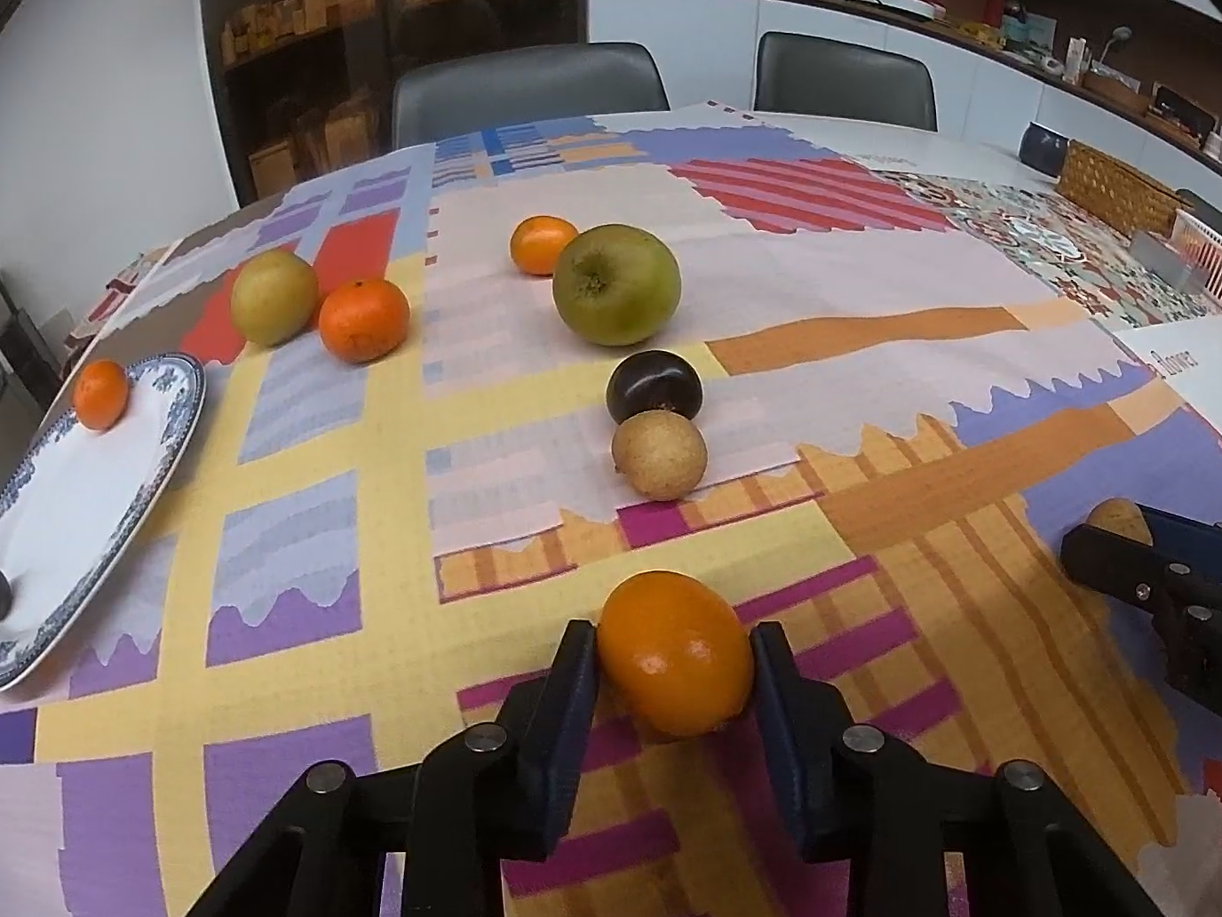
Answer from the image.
If the yellow-green fruit at x=273, y=297 were knocked directly away from the green apple, would it slide toward the right or left edge of the picture? -> left
Under the rule 'ignore the orange at x=678, y=652 unless it is the nearer of it and the yellow-green fruit at x=273, y=297 to the lens', is the orange at x=678, y=652 ignored? -> no
Which way should a virtual pan shift the view, right or left, so that the yellow-green fruit at x=273, y=297 drifts toward the edge? -> right
